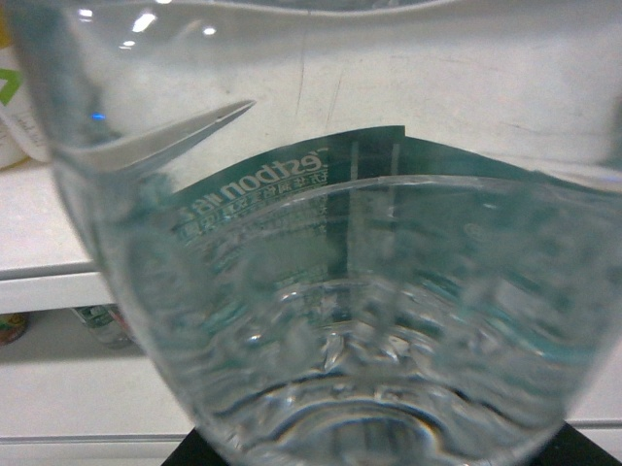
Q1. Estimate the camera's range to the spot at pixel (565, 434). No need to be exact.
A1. Roughly 7 cm.

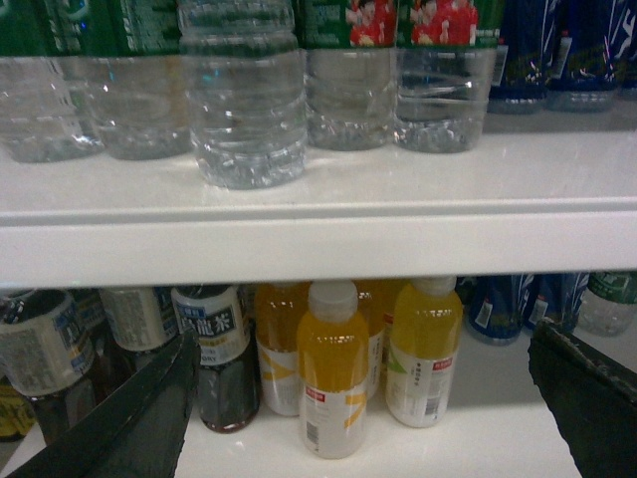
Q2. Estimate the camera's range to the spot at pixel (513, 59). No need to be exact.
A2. Roughly 36 cm.

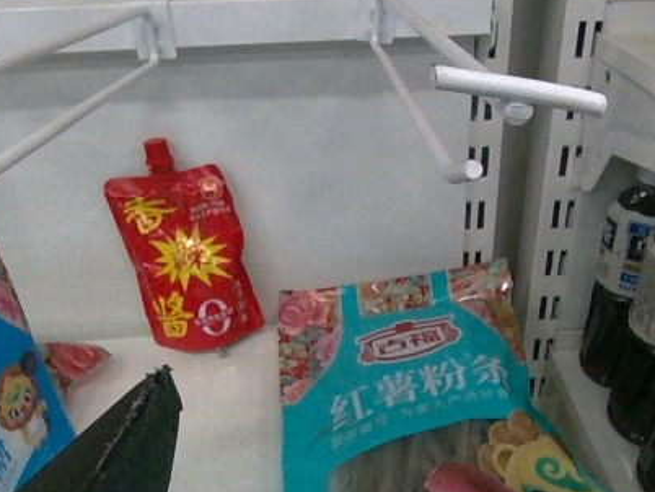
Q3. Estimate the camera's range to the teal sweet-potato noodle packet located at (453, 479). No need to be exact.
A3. Roughly 36 cm.

